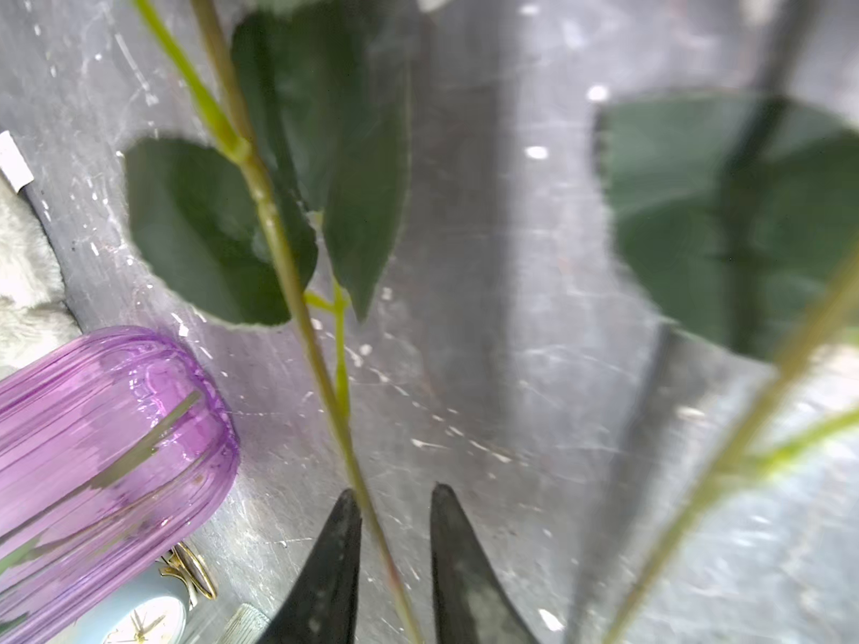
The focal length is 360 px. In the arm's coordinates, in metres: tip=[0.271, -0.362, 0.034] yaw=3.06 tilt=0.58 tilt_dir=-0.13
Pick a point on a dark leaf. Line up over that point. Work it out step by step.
Dark leaf: at (740, 220)
Spot straight below the gripper: (432, 455)
Gap right in the picture ≈ 0.049 m
Gap up in the picture ≈ 0.075 m
Picture right, in the arm's axes = (cos(yaw), sin(yaw)) = (cos(3.06), sin(3.06)) = (-0.997, 0.082)
Picture up, in the arm's axes = (-sin(yaw), cos(yaw)) = (-0.082, -0.997)
Move = gap right * picture right + gap up * picture up = 0.049 * (-0.997, 0.082) + 0.075 * (-0.082, -0.997) = (-0.055, -0.071) m
Goal = tip + move = (0.271, -0.362) + (-0.055, -0.071) = (0.216, -0.433) m
Distance to move = sqrt((-0.055)^2 + (-0.071)^2) = 0.090 m
Lined up before the move (within 0.02 m)? 0.090 >= 0.02, so no
